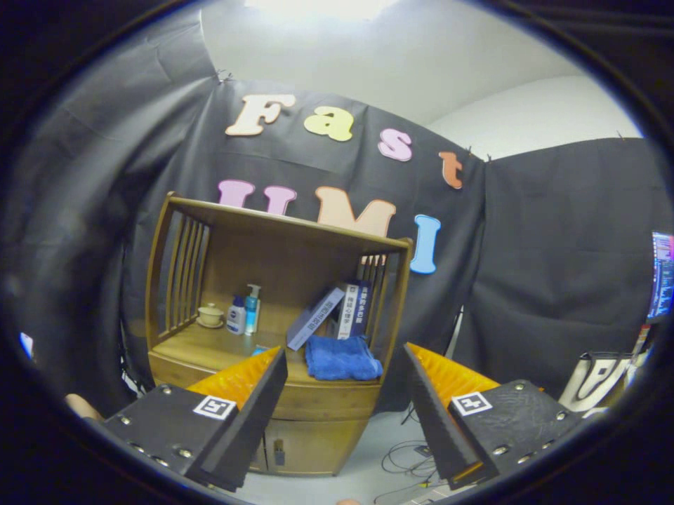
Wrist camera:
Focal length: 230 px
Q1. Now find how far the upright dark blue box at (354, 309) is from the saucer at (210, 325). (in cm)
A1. 45.2 cm.

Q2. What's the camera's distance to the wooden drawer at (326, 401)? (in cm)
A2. 40.6 cm.

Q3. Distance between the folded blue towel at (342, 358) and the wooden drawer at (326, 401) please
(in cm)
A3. 12.6 cm.

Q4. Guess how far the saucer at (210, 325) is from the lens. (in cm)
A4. 61.1 cm.

